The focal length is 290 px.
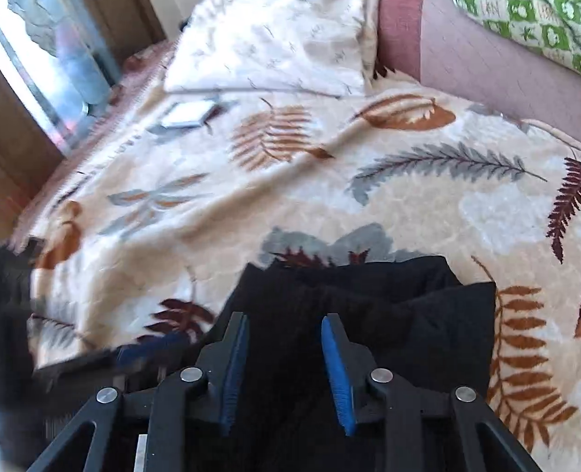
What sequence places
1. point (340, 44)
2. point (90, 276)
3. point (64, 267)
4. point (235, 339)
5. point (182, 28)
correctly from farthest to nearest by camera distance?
point (182, 28)
point (340, 44)
point (64, 267)
point (90, 276)
point (235, 339)

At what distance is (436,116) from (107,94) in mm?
1009

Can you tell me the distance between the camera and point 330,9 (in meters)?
0.367

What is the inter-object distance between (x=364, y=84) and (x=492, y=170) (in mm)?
215

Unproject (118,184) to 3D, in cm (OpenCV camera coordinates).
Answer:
(-25.2, -7.8, 35.9)

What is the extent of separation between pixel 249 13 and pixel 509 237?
49.9cm

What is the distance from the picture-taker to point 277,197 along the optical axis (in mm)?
291

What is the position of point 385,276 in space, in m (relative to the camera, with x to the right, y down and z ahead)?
(0.072, 0.030, 0.207)

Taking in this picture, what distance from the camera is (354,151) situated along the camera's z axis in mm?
316

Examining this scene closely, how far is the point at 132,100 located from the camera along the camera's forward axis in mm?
502

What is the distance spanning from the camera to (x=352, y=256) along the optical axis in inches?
9.50

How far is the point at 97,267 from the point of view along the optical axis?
0.240 meters

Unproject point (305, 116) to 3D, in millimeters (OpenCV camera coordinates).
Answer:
(21, -164, 369)

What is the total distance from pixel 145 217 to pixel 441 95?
464mm

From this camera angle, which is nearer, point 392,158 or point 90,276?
point 90,276

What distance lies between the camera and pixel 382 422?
0.059m

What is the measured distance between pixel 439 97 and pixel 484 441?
45.6 cm

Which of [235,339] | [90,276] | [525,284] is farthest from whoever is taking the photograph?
[90,276]

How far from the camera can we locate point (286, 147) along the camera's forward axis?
0.334 metres

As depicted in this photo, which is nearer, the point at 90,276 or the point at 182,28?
the point at 90,276

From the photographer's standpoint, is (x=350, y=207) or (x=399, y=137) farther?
(x=399, y=137)

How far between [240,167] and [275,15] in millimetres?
279

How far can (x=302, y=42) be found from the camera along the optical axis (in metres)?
0.358
